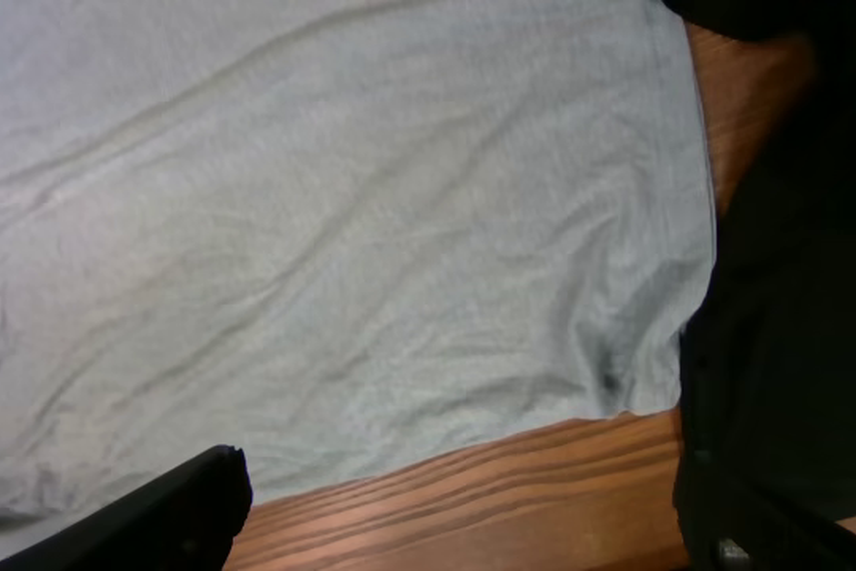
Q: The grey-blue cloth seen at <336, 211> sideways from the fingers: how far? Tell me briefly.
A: Roughly 0.073 metres left.
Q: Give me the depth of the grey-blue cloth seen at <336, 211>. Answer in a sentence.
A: The depth is 0.296 metres.
